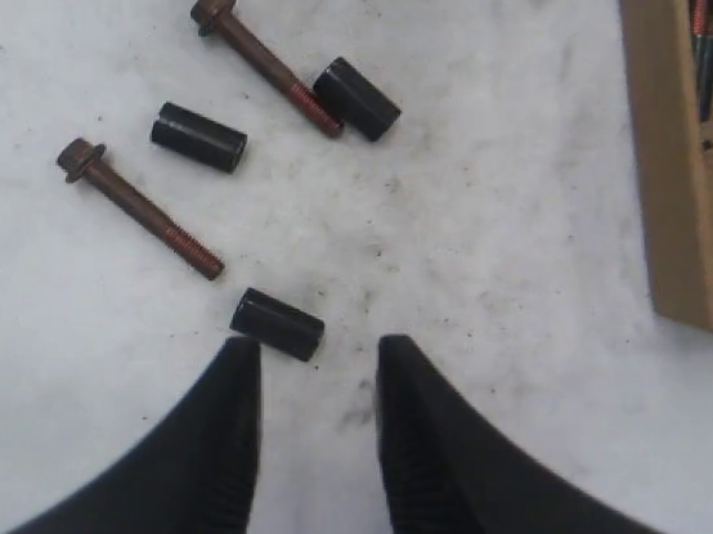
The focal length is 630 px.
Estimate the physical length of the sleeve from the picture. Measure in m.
Approx. 0.035 m
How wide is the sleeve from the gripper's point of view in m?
Approx. 0.017 m
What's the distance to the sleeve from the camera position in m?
Approx. 0.239 m
